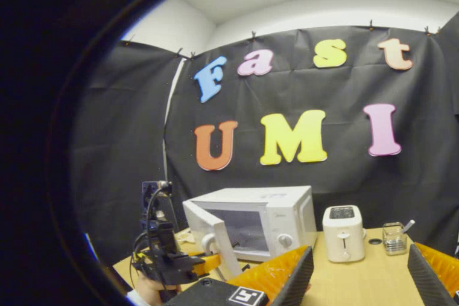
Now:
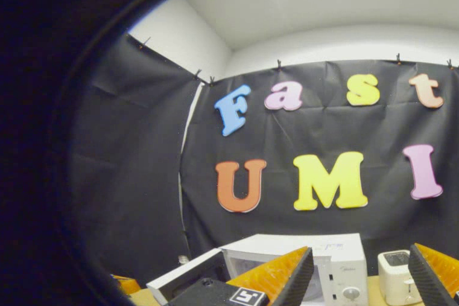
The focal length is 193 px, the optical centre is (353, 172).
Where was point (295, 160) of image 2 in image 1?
[263, 119]
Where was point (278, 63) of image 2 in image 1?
[253, 34]
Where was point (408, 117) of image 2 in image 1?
[373, 78]
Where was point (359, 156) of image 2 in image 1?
[321, 113]
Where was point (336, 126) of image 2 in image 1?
[301, 87]
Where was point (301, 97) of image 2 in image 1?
[271, 63]
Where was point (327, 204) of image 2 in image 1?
[289, 158]
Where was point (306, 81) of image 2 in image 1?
[277, 48]
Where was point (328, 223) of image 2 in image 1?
[289, 177]
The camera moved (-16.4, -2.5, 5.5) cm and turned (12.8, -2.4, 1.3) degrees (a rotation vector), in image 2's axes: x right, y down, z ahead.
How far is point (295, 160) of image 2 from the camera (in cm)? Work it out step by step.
In image 1: (263, 119)
Lens distortion: too large to triangulate
Estimated depth: about 94.9 cm
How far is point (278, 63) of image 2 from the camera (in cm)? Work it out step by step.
In image 1: (253, 34)
Lens distortion: too large to triangulate
Estimated depth: about 106.2 cm
